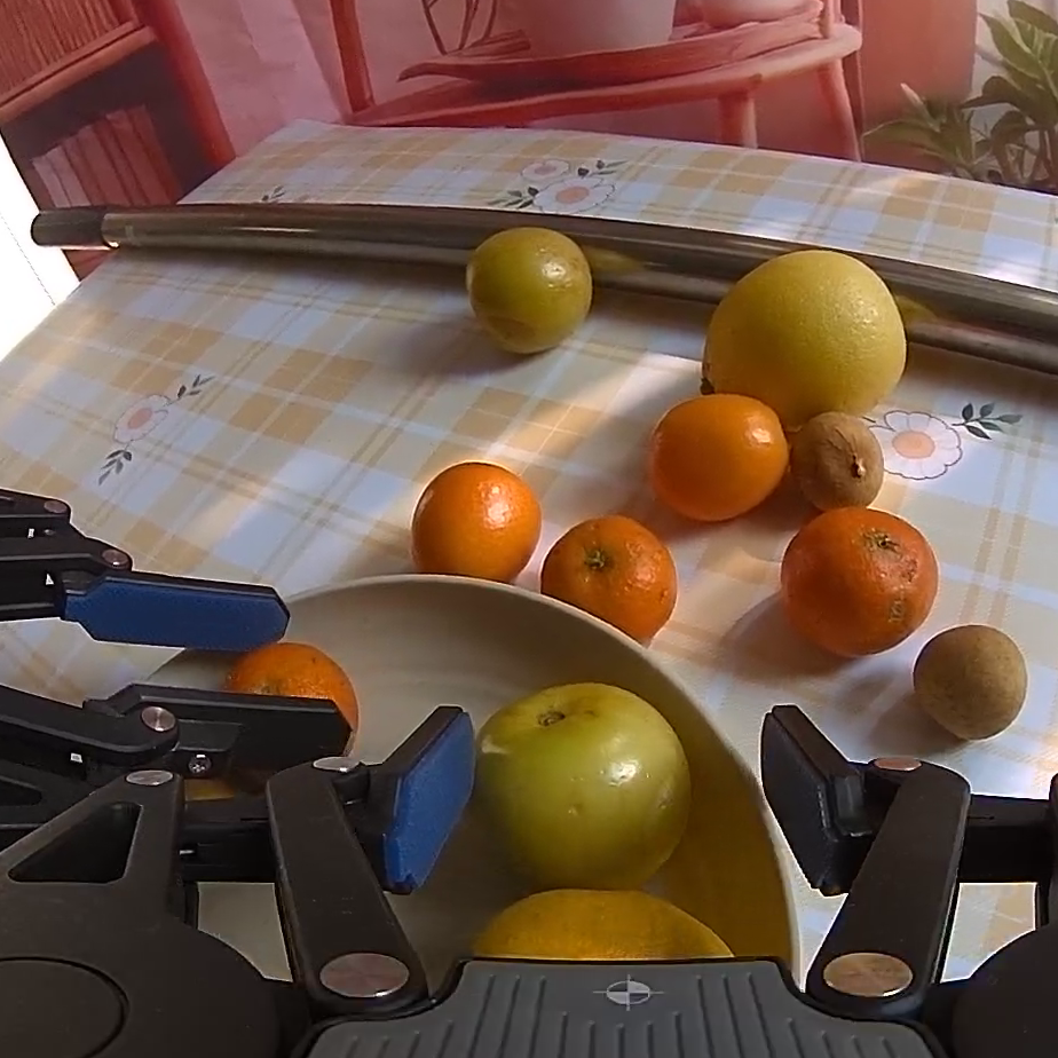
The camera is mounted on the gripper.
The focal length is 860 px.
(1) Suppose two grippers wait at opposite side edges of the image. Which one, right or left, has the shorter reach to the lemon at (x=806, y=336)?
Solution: right
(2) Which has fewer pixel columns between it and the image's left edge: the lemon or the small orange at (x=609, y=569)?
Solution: the small orange
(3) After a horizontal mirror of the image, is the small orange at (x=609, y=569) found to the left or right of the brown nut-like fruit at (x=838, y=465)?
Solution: right
